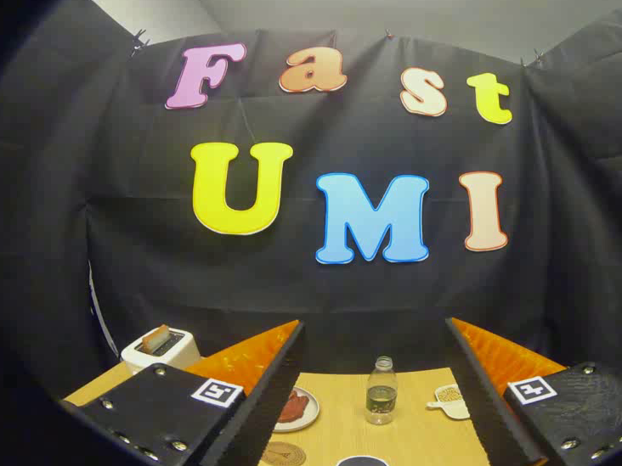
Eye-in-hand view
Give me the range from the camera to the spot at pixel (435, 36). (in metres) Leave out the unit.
0.869
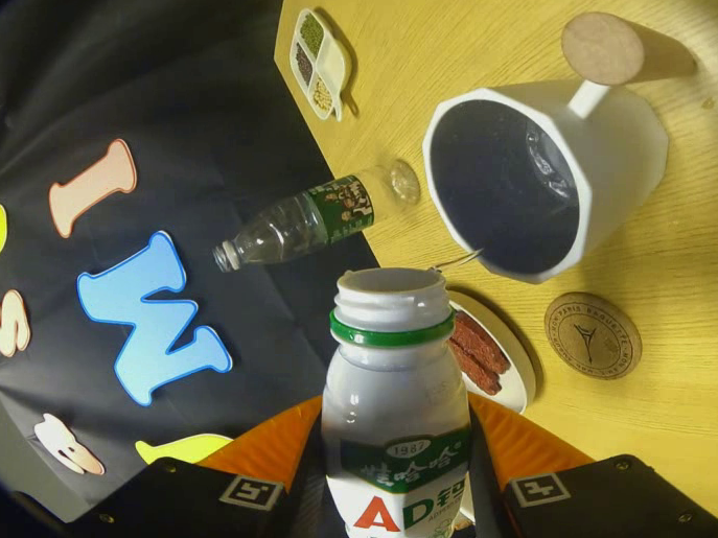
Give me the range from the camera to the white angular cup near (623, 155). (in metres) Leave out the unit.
0.080
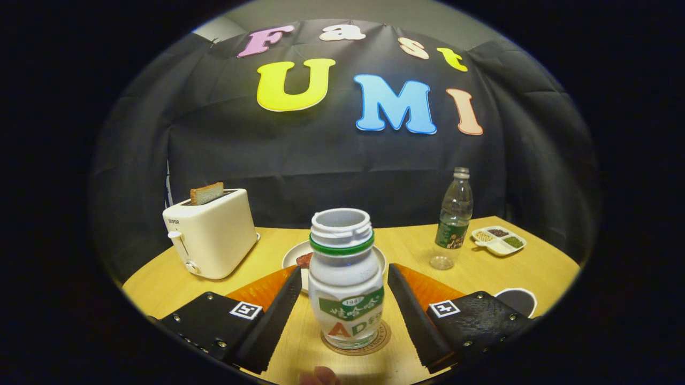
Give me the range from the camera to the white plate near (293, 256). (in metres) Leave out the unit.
0.338
